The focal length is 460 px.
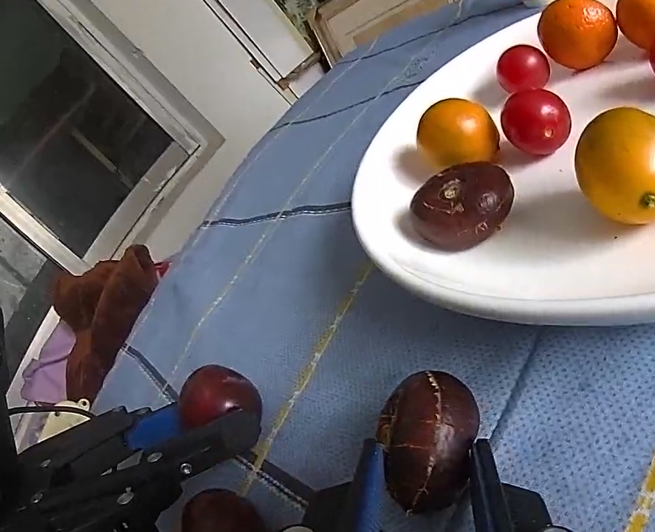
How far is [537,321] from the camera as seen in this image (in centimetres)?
10.0

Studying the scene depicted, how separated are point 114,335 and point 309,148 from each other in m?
0.499

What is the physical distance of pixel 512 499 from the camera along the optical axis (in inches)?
3.15

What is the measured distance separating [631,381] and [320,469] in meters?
0.118

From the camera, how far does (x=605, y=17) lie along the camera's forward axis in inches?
7.22

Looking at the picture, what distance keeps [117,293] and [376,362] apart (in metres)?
0.681

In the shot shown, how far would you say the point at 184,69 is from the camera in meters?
1.332

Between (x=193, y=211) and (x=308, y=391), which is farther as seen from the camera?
(x=193, y=211)

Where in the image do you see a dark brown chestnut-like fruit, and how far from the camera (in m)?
[427,440], 0.110 m

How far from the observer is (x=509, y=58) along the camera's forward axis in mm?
218

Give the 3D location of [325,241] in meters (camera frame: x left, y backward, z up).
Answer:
(0.002, -0.286, 0.015)

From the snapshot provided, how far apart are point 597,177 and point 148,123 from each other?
149.9 centimetres

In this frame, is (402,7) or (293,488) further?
(402,7)

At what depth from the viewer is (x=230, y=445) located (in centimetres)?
18.1

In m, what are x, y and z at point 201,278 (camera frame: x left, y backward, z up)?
(0.118, -0.413, -0.008)

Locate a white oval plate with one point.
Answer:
(611, 285)

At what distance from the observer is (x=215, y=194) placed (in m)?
1.411

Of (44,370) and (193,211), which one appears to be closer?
(44,370)

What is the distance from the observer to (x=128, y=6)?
1199 mm
